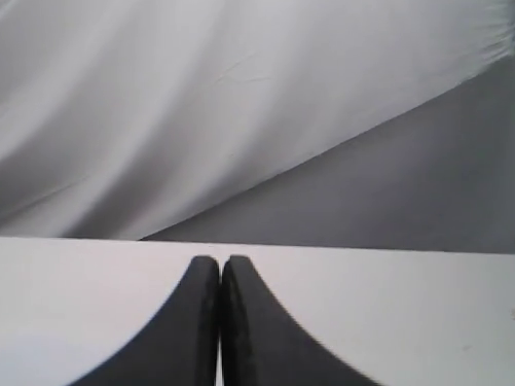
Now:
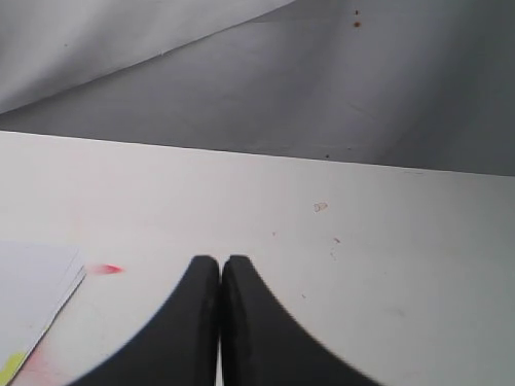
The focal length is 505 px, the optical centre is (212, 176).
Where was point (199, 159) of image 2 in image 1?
[371, 260]
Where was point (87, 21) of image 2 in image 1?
[249, 132]
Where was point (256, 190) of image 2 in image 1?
[440, 295]
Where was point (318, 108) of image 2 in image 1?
[503, 192]
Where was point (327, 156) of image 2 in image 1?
out of view
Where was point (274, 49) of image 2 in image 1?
[442, 136]
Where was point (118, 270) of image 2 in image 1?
out of view
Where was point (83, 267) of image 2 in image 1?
hidden
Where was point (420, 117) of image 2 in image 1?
out of view
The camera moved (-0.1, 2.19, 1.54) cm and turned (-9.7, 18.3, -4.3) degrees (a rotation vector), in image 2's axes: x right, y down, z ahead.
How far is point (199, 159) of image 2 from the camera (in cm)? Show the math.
Same point in image 1: (371, 260)
Lens distortion: small
Without the rotation = (371, 260) rotated by (9.7, -18.3, 4.3) degrees = (200, 176)
Shift in y = 176 - 159 = 17 px
Pixels from centre = 176 - 176 = 0 px
Depth = (focal length * move down - pixels from centre * move ahead) / shift = (505 * 2.19 - 0 * 1.54) / 17 = (1105.95 - 0) / 17 = 1105.95 / 17 = 65.1 cm
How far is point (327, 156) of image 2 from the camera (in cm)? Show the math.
Same point in image 1: out of view, so can't triangulate
Depth ≈ 93.5 cm
